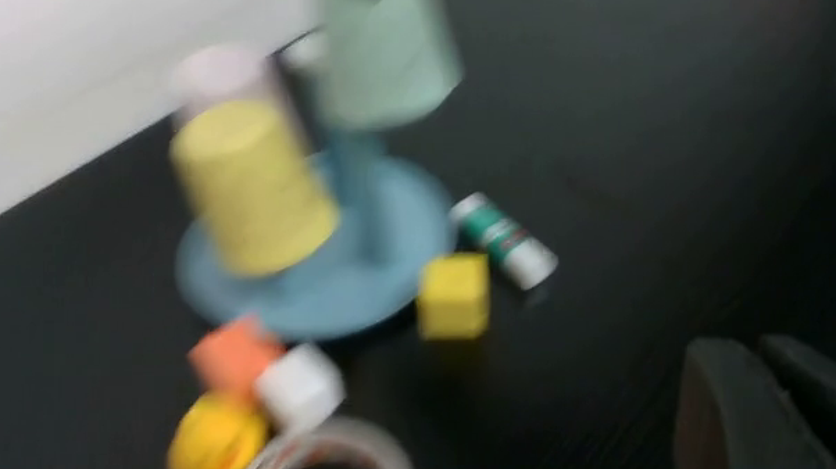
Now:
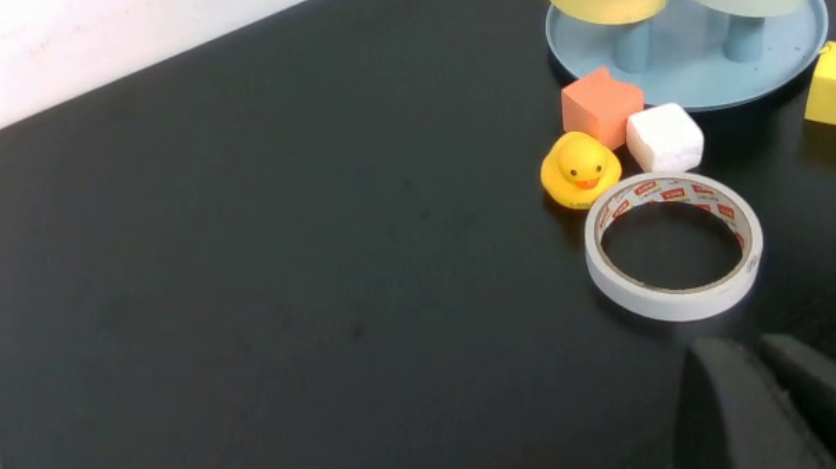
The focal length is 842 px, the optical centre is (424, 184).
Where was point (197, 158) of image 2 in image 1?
out of view
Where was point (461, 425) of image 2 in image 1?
out of view
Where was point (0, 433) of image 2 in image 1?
out of view
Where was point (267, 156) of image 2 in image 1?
out of view
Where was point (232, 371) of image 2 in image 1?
out of view
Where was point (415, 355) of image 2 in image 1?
out of view
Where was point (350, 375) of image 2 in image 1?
out of view
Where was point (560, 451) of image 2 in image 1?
out of view
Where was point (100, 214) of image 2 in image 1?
out of view
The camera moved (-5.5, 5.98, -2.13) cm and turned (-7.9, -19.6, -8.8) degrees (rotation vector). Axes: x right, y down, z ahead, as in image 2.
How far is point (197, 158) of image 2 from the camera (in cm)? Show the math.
Match in image 1: out of view, so can't triangulate
Depth ≈ 58.5 cm
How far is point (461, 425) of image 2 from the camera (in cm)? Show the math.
Match in image 1: out of view, so can't triangulate
Depth ≈ 42.1 cm
